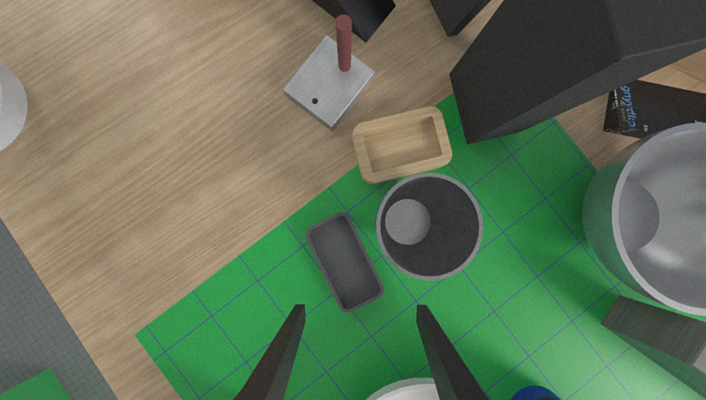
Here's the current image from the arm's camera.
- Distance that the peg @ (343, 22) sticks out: 5 cm
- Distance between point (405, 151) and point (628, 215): 21 cm
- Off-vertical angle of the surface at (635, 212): 90°
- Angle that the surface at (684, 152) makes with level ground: 63°
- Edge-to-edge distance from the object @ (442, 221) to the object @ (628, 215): 9 cm
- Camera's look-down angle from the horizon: 88°
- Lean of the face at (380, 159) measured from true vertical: 90°
